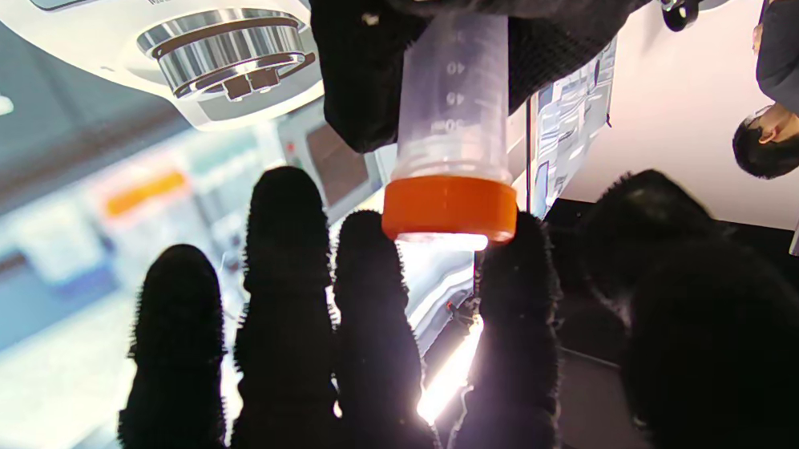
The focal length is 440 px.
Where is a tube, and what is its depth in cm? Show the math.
Pixel: (455, 94)
Endpoints: (399, 125), (506, 127)
Size in pixels = sqrt((506 - 399)**2 + (127 - 125)**2) = 107 px
True size ~ 2.7 cm
Depth = focal length * true size / size in pixels = 440 * 2.7 / 107 = 11.1 cm
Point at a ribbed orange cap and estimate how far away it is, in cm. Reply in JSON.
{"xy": [449, 208], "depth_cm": 10.2}
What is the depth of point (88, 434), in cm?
59.1
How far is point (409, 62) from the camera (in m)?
0.109
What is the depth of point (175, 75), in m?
0.615
